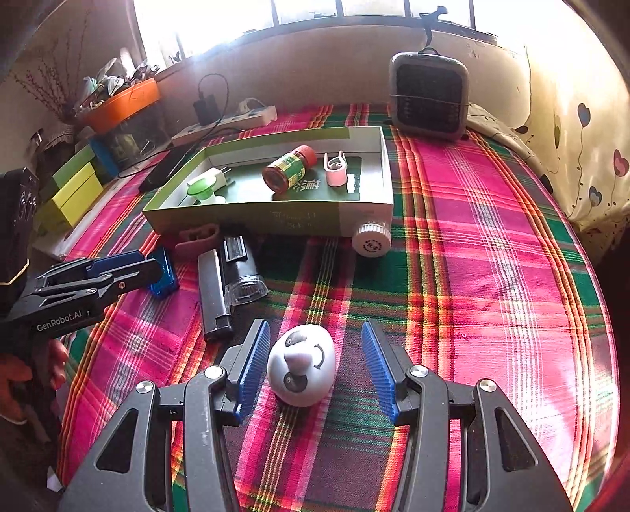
x, y, z in cm of the tester relative to the camera (x right, y down, z forward)? (-12.3, 1.3, 17.3)
in camera coordinates (x right, y down, z forward), what is the position of the egg toy? use cm. (-0.6, 5.0, 10.6)
